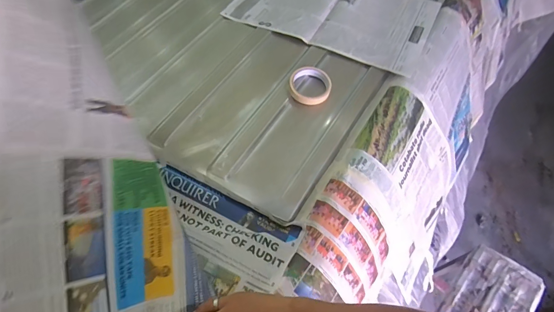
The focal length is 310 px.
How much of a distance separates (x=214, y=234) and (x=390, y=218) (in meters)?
0.35

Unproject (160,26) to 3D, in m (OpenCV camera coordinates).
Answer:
(-0.314, -0.351, 0.843)

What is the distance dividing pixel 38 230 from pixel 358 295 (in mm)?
512

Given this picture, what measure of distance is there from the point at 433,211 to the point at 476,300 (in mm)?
792

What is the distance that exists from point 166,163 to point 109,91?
0.21 meters

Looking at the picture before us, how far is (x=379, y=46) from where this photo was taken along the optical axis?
2.508 ft

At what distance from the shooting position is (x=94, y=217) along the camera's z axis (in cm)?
38.3

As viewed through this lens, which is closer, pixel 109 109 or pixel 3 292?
pixel 3 292

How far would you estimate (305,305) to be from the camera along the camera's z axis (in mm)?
380

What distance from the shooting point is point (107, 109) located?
41.5cm

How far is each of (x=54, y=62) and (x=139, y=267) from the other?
27.4cm

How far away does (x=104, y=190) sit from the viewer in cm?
39.4

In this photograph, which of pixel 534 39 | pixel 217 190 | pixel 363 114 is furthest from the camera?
pixel 534 39

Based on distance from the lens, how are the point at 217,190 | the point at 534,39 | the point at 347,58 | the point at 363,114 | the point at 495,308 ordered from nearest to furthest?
the point at 217,190
the point at 363,114
the point at 347,58
the point at 495,308
the point at 534,39

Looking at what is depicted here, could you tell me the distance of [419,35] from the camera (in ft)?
2.56

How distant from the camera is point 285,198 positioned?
570mm

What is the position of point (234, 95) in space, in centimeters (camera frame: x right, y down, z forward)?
(-9.4, -13.2, 68.8)

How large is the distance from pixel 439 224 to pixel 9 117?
1.04 m

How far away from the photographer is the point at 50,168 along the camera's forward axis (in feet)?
1.17

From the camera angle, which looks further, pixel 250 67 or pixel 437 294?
pixel 437 294

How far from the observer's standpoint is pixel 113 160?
0.41m

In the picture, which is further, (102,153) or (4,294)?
(102,153)

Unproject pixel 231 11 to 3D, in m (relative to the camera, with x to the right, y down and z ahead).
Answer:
(-0.125, -0.398, 0.858)
